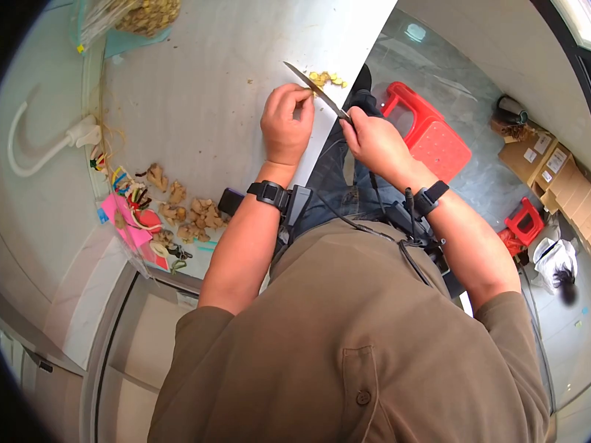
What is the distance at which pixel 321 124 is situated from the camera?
40.0cm

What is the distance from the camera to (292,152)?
0.357 meters

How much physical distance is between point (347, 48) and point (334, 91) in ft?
0.282

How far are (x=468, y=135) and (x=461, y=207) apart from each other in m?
1.335

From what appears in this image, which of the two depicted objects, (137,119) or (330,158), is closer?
(137,119)

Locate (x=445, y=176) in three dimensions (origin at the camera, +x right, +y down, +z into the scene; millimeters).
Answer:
(648, -195, 818)

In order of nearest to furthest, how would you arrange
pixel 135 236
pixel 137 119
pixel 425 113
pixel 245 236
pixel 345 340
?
pixel 345 340
pixel 245 236
pixel 137 119
pixel 135 236
pixel 425 113

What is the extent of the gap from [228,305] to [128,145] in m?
0.486

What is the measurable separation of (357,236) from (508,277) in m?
0.233

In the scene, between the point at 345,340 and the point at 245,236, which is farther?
the point at 245,236

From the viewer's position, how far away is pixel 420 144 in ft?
2.453

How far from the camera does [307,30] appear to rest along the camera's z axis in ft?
0.928

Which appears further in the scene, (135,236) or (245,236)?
(135,236)

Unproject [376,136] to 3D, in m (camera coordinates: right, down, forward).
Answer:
(0.121, -0.130, 0.314)

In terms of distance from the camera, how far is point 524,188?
1.342 m

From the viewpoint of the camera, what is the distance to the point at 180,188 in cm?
50.9

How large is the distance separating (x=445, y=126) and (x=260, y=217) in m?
0.784

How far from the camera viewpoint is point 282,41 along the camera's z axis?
301mm

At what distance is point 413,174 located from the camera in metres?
0.310

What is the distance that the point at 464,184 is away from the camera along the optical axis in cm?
133.8

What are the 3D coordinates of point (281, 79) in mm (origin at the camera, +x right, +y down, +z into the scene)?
(-32, -252, 348)

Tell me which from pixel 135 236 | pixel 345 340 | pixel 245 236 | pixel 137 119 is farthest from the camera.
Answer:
pixel 135 236

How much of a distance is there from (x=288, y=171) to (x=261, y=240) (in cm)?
12.5
